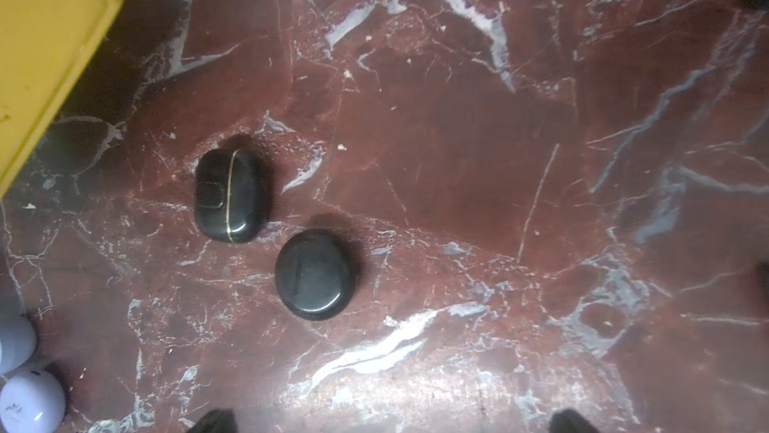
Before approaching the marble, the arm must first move 0.087 m right and 0.049 m up.
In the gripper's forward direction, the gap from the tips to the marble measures 0.118 m.
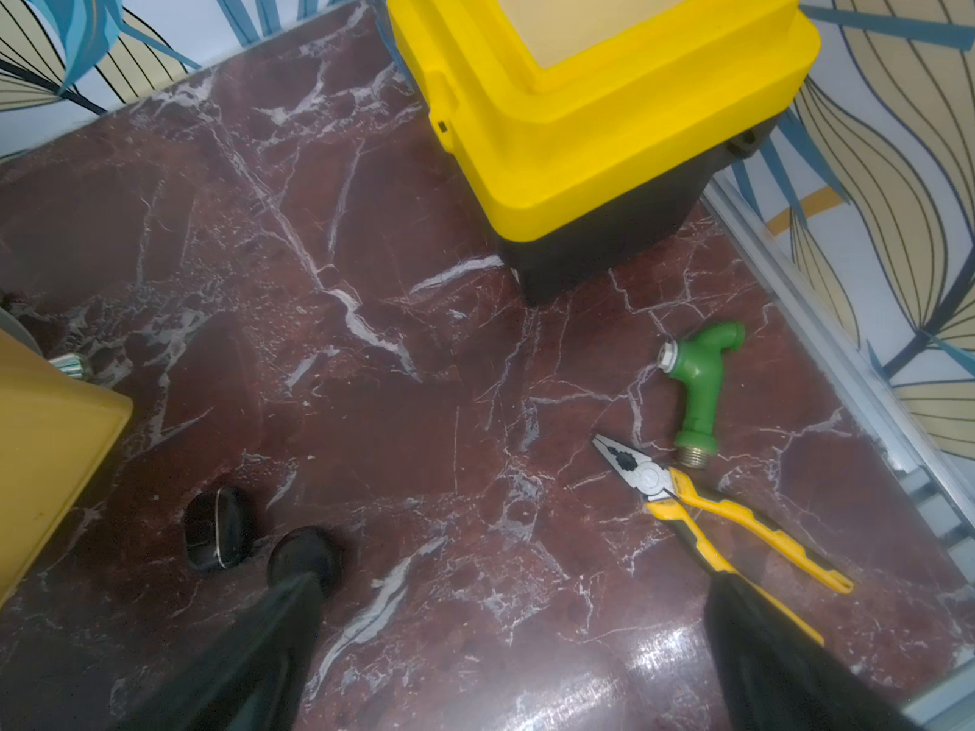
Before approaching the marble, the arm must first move 0.242 m left and 0.012 m up.
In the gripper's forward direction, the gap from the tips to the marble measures 0.315 m.
